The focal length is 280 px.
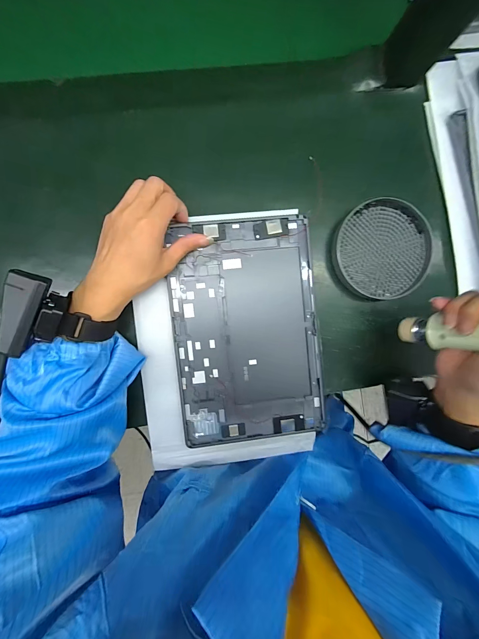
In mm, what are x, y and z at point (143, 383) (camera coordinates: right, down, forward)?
(-111, 73, 322)

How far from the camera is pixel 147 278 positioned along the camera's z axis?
27.8 cm

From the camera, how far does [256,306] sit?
32.9 centimetres

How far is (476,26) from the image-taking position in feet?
1.162

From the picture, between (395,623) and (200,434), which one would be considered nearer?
(395,623)

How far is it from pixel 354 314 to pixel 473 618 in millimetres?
261

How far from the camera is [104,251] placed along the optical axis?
10.61 inches

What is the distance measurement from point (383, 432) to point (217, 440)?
0.625 ft

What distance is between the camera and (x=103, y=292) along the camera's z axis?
10.41 inches

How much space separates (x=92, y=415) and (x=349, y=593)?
24.9 centimetres

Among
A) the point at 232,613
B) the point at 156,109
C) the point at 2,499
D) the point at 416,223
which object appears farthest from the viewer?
the point at 416,223

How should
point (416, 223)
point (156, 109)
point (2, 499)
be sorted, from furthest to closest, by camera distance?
point (416, 223), point (156, 109), point (2, 499)

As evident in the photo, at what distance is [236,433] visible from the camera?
0.331m

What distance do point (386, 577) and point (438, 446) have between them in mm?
141

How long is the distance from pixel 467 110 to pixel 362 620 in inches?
19.43

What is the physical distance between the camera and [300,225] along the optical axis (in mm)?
323

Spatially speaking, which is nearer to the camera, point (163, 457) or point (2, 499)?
point (2, 499)

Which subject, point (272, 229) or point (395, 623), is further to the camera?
point (272, 229)

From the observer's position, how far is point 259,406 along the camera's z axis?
0.332 metres

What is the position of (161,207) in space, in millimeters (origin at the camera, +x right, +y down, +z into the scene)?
(-73, -105, 261)

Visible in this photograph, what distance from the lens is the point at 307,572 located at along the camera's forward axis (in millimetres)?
205

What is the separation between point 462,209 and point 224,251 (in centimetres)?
28.9

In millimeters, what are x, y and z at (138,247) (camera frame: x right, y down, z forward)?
(-95, -68, 261)
